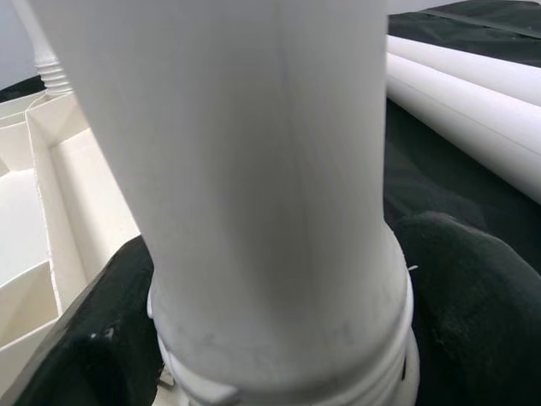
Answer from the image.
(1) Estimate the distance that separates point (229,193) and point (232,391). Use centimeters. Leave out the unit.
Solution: 3.3
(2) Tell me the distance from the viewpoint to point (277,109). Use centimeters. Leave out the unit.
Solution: 4.5
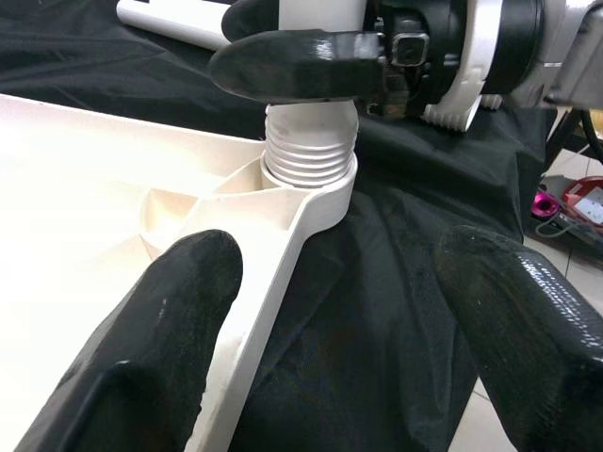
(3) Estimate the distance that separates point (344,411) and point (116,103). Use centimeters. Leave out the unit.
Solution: 27.5
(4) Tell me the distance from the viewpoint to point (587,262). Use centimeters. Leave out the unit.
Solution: 97.5
